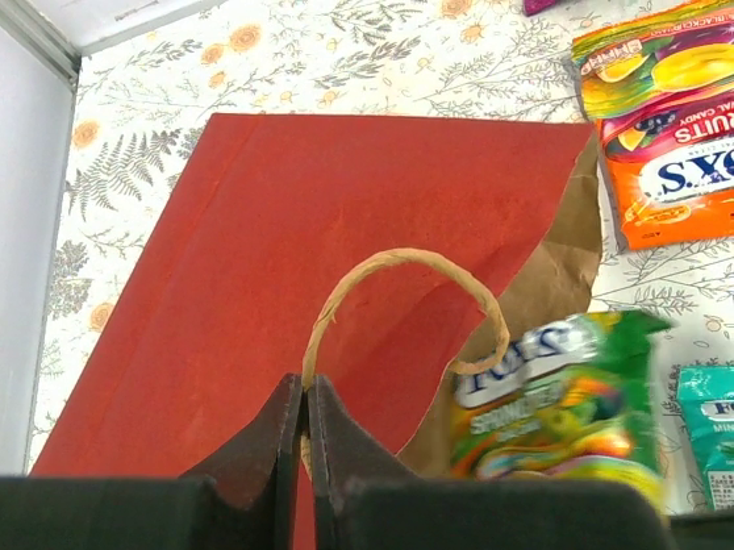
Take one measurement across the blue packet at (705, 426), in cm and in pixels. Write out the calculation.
Real size ≈ 6.9 cm
Opposite edges: (705, 366), (705, 486)
Size in pixels = 486 − 366 = 120 px
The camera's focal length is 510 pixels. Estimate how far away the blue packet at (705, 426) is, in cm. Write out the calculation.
Depth = focal length × real size / size in pixels = 510 × 6.9 / 120 = 29.3 cm
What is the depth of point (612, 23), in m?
0.404
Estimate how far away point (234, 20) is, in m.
0.558
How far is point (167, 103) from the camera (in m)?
0.556
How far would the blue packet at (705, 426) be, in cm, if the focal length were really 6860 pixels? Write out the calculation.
Depth = focal length × real size / size in pixels = 6860 × 6.9 / 120 = 394.4 cm
